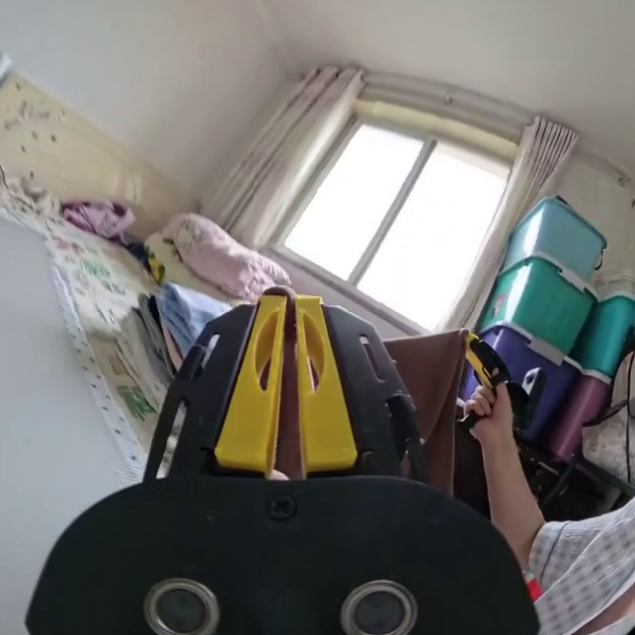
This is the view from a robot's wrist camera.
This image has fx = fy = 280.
Estimate the distance from the camera to the point at column 350, row 145.
1) 13.2ft
2) 5.3ft
3) 3.3ft
4) 8.3ft
4
Need the closer of the point at column 119, row 407 and the point at column 272, row 102 to the camera.
1) the point at column 119, row 407
2) the point at column 272, row 102
1
Of the two, the point at column 146, row 243 and the point at column 205, row 208, which is closest to the camera?
1) the point at column 205, row 208
2) the point at column 146, row 243
2
Give an estimate of the distance between the point at column 93, row 106 and the point at column 119, row 407.
1) 7.7ft
2) 5.2ft
1
Would you say the point at column 150, row 129 or the point at column 93, row 106 is farther from the camera?
1) the point at column 150, row 129
2) the point at column 93, row 106
1
Can you estimate how far the point at column 205, row 208 is from the point at column 272, row 102?
1) 7.3ft
2) 5.0ft
2
